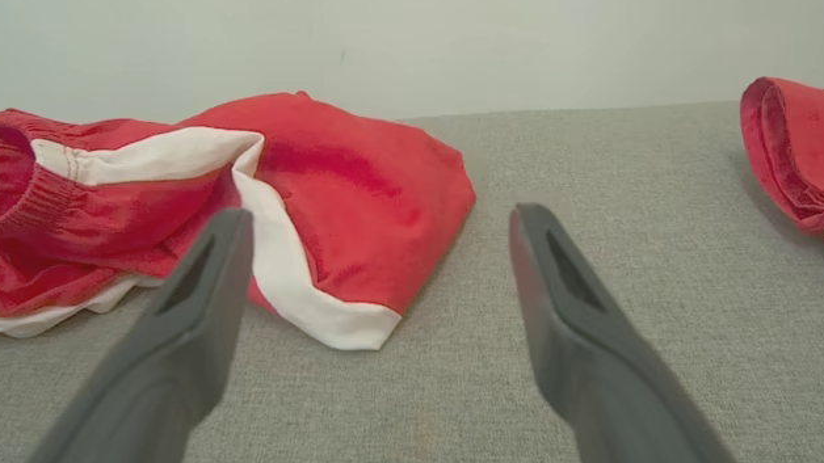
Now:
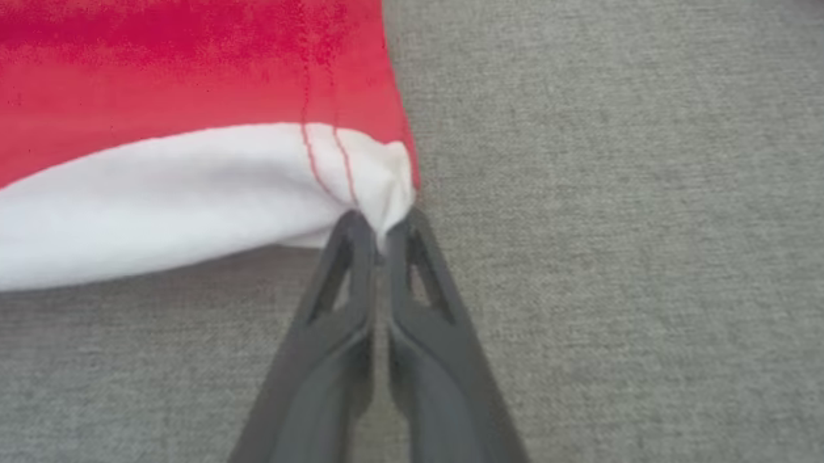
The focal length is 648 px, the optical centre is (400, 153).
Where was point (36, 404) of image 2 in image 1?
[396, 423]
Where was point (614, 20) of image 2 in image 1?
[685, 256]
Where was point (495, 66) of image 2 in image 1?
[617, 277]
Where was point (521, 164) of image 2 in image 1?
[637, 327]
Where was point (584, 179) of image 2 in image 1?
[673, 336]
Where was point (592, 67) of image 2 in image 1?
[673, 280]
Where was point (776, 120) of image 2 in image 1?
[782, 312]
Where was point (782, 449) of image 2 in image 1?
out of view
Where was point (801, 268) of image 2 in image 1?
[797, 386]
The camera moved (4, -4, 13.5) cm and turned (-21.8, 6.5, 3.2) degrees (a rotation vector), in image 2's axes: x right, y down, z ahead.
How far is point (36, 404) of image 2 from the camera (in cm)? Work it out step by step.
Match in image 1: (396, 423)
Lens distortion: small
Without the rotation = (396, 423) rotated by (21.8, -6.5, -3.2) degrees = (332, 165)
Parallax in x = 332 - 36 = 296 px
Pixels from centre = 332 - 400 = -68 px
Depth = (focal length · move right - pixels from centre · move ahead) / parallax = (648 · 4 - (-68) · 13.5) / 296 = (2592 - (-918)) / 296 = 3510 / 296 = 11.9 cm
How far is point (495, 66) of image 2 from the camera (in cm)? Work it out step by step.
Match in image 1: (617, 277)
Lens distortion: small
Without the rotation = (617, 277) rotated by (21.8, -6.5, -3.2) degrees = (537, 17)
Parallax in y = 17 - 66 = -49 px
Pixels from centre = 17 - 153 = -136 px
Depth = (focal length · move down - pixels from centre · move ahead) / parallax = (648 · (-4) - (-136) · 13.5) / (-49) = (-2592 - (-1836)) / (-49) = -756 / (-49) = 15.4 cm
